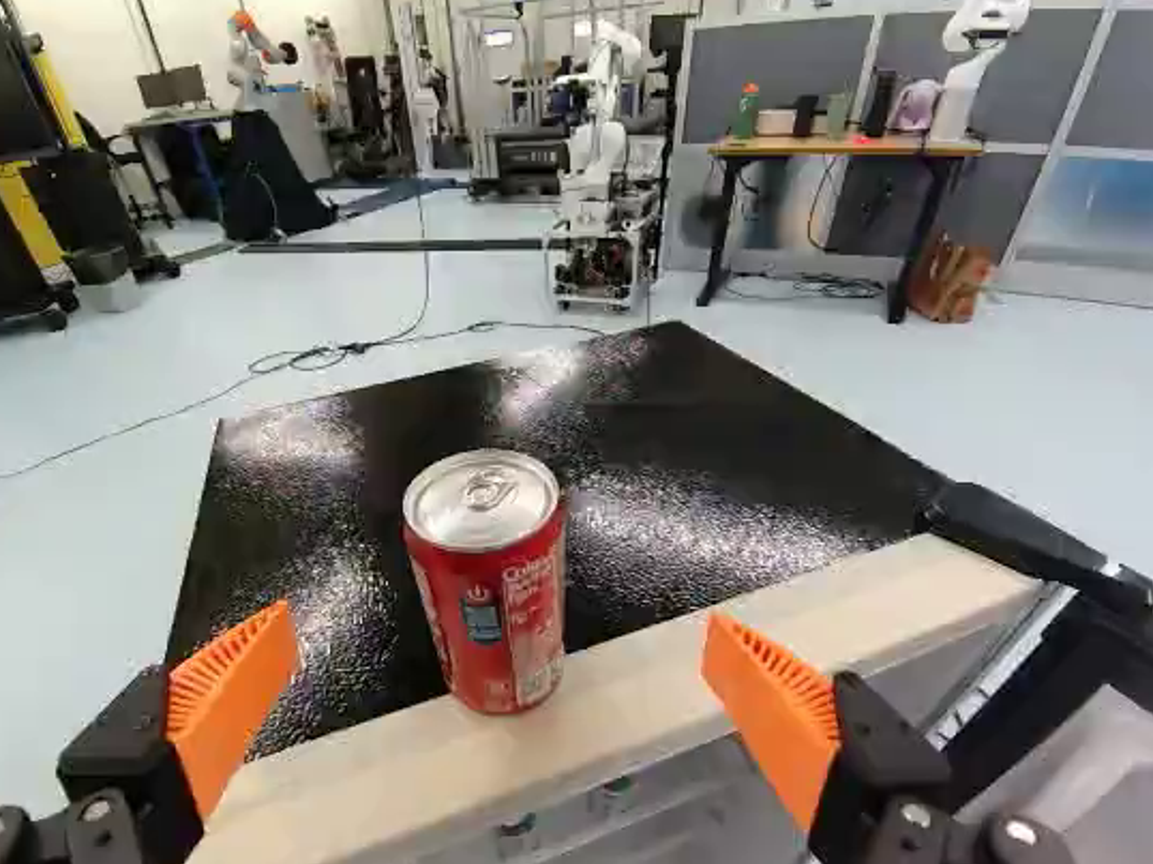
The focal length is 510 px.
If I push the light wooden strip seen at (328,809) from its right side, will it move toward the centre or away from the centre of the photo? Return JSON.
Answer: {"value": "away from the centre"}
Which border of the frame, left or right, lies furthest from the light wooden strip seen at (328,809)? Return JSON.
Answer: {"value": "right"}
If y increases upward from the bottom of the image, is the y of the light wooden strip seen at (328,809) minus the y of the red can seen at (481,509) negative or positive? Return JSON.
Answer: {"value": "negative"}
